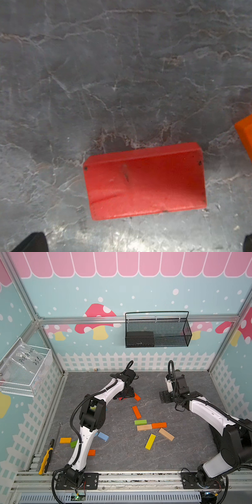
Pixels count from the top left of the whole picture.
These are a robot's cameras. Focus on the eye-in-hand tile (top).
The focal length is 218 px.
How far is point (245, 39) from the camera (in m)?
0.113
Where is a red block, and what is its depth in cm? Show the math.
Position in the image: (144, 181)
Endpoints: (86, 188), (204, 174)
Size in pixels = √((204 - 86)² + (188 - 174)²) = 119 px
Actual size ≈ 6.0 cm
Distance = focal length · actual size / size in pixels = 218 · 6.0 / 119 = 11.0 cm
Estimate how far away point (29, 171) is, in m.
0.126
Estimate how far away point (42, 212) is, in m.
0.130
